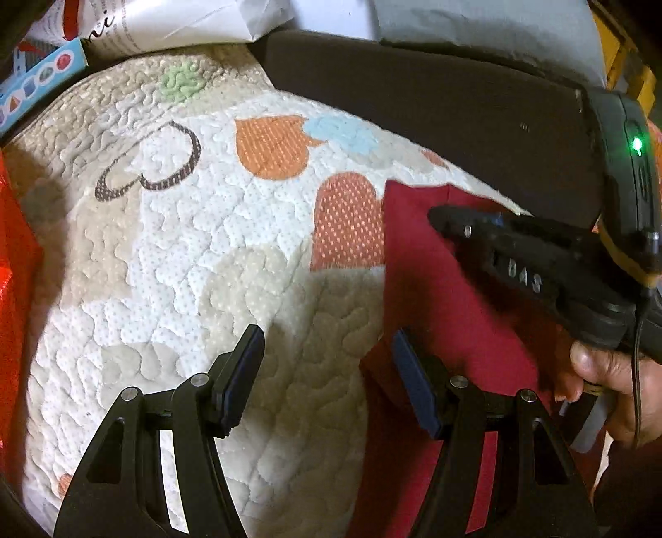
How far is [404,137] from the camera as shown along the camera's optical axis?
310 millimetres

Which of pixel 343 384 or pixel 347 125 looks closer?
pixel 343 384

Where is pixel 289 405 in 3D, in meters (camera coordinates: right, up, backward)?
(-0.021, -0.075, -0.128)

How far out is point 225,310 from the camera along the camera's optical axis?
14.3 centimetres

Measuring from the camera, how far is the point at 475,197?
20.5 cm

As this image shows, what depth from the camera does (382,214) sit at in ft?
0.662

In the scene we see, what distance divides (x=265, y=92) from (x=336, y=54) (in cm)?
11.3

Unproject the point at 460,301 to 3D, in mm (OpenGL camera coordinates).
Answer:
(80, -18, -138)

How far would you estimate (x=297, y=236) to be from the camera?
0.176 m

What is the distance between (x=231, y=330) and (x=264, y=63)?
0.387 meters

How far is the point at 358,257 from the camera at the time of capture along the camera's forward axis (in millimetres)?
180

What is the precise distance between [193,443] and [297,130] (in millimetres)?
264

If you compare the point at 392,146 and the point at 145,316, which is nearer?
the point at 145,316

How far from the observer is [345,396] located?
0.137m

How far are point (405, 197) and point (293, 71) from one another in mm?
281

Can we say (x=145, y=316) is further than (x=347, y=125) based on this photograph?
No

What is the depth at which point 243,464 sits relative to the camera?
0.104m
